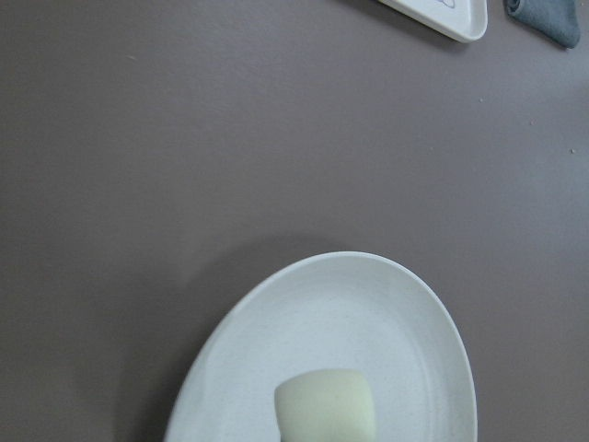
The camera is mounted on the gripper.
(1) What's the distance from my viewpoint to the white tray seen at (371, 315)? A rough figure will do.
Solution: 26 cm
